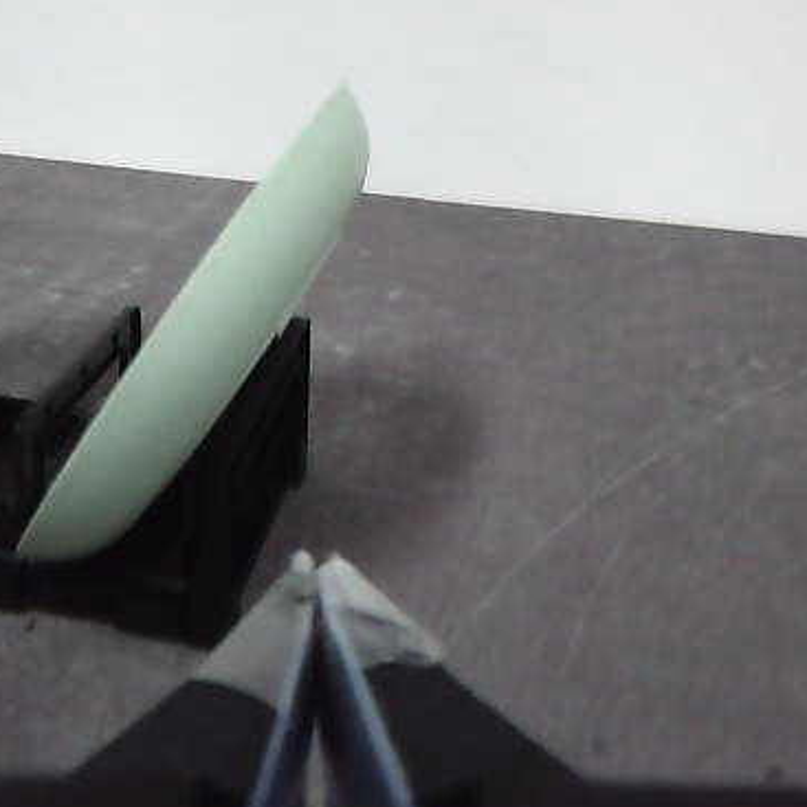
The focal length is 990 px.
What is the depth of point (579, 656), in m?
0.35
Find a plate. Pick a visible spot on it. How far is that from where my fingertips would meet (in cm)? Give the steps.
Where the fingertips would meet: pixel (318, 588), depth ≈ 13.4 cm
Plate: pixel (260, 267), depth ≈ 27.2 cm
Forward = object depth - fingertip depth = 27.2 - 13.4 = 13.8 cm
Right of the fingertips ≈ -1.6 cm
Down from the fingertips ≈ -6.2 cm
Straight-line distance = √(forward² + right² + down²) = √(13.8² + (-1.6)² + (-6.2)²) = 15.2 cm
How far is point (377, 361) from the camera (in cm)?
54.6
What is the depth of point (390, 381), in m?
0.53
